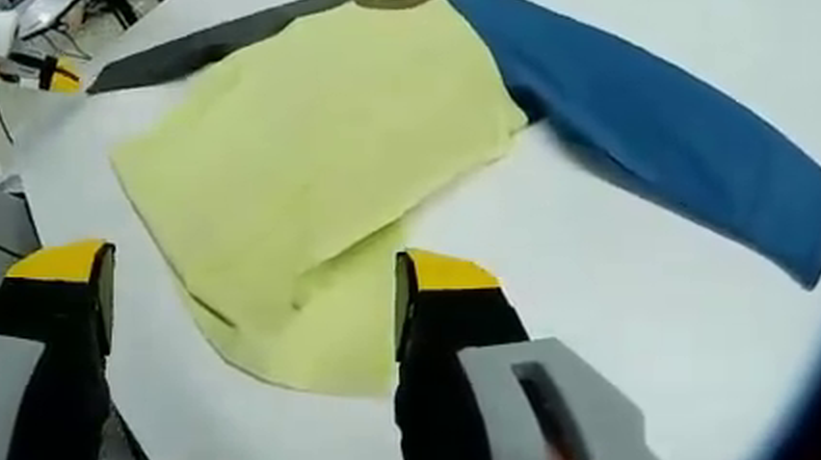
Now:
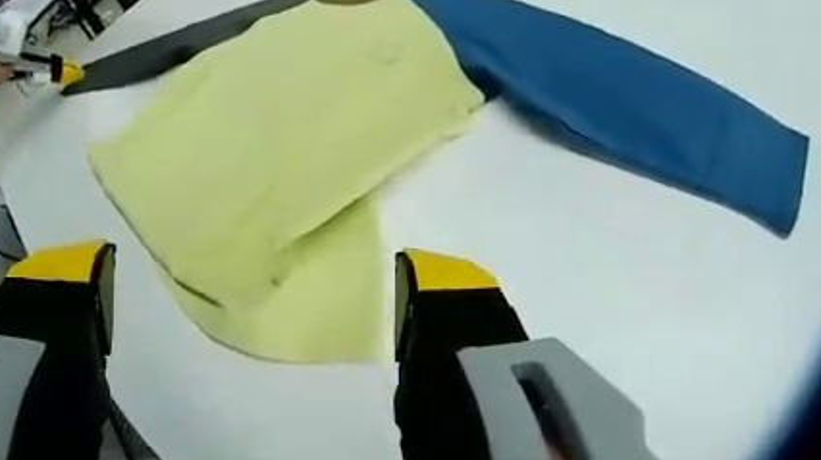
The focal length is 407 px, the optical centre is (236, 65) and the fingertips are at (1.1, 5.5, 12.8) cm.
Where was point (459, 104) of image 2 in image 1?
[501, 125]
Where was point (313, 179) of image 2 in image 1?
[343, 197]
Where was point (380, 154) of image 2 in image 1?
[415, 174]
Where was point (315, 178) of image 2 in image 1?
[345, 195]
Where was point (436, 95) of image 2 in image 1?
[477, 113]
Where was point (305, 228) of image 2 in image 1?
[333, 250]
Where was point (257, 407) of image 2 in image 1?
[264, 431]
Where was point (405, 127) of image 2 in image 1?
[443, 147]
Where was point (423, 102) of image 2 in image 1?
[462, 120]
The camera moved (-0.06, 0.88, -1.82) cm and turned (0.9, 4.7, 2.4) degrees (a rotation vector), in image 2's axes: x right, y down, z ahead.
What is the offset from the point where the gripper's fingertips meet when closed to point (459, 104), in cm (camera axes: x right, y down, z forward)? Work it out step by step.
Same point in image 1: (501, 125)
Lens distortion: too large to triangulate
Depth by eye ~ 26.2 cm
Right of the camera ~ 16.1 cm
Down from the camera ~ 2.8 cm
From the fingertips = (right, down, depth) - fingertips = (16.1, 2.8, 26.2) - (1.1, 5.5, 12.8) = (15.0, -2.7, 13.4) cm
Would the fingertips close on that exact spot? no
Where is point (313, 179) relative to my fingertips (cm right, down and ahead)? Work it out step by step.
Same point in image 1: (343, 197)
Lens distortion: too large to triangulate
Depth by eye ~ 27.8 cm
Right of the camera ~ 5.4 cm
Down from the camera ~ 8.1 cm
From the fingertips = (right, down, depth) - fingertips = (5.4, 8.1, 27.8) - (1.1, 5.5, 12.8) = (4.3, 2.6, 15.0) cm
Would the fingertips close on that exact spot? no
